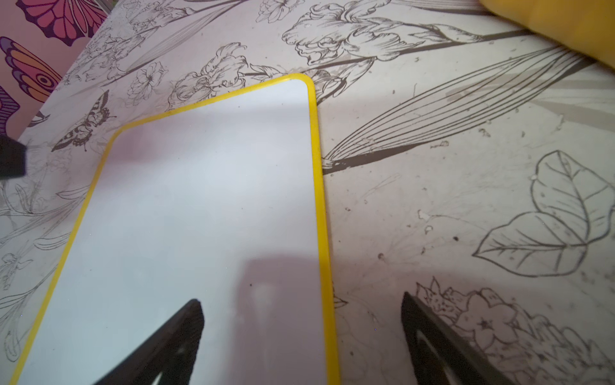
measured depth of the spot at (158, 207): 16.9 cm
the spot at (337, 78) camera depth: 16.9 cm
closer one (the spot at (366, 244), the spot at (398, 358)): The spot at (398, 358)
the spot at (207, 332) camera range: 12.1 cm
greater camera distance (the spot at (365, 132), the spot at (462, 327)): The spot at (365, 132)
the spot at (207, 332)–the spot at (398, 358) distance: 9.9 cm
